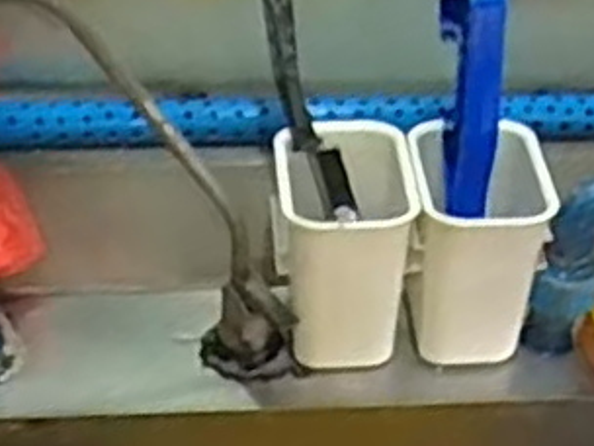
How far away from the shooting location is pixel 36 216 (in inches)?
29.44

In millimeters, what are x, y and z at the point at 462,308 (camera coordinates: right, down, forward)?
(91, 47, 676)

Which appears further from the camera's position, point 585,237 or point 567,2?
point 567,2

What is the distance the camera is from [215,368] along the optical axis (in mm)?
707

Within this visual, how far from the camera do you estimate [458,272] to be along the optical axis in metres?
0.66

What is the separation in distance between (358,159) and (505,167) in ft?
0.27

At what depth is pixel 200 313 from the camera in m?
0.73

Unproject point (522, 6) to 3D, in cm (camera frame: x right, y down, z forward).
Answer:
(14.3, -13.5, 79.1)

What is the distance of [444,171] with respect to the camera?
0.69 meters

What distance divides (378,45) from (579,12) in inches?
4.95

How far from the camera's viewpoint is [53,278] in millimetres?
759

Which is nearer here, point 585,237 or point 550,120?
point 585,237

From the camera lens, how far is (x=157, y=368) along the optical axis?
0.71 meters

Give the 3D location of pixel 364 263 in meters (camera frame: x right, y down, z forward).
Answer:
(0.036, 0.022, 0.661)

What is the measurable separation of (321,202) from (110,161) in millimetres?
141

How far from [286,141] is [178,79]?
0.12 metres

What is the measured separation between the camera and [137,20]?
76.9 cm

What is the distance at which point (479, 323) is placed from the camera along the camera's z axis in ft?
2.25

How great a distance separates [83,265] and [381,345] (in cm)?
19.5

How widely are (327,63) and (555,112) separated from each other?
0.14 meters
